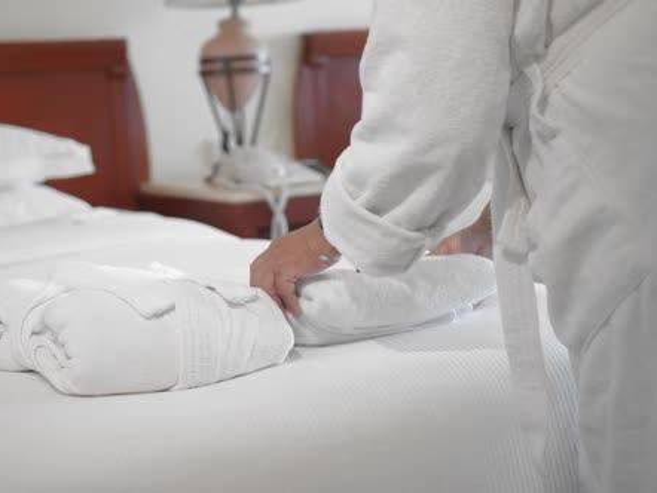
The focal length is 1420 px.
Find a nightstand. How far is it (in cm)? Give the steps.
Position in the image: (228, 205)
Edge pixels: (138, 199), (317, 213)
Span in the image = √((317 − 138)² + (213 − 199)²) = 180 px
True span ≈ 44.2 cm
Distance from the camera = focal length × true span ÷ span in the image = 1420 × 44.2 ÷ 180 = 348.7 cm
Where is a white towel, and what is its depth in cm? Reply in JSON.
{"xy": [130, 328], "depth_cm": 192.1}
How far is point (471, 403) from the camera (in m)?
1.927
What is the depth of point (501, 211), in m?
1.868
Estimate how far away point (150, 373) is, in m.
1.914
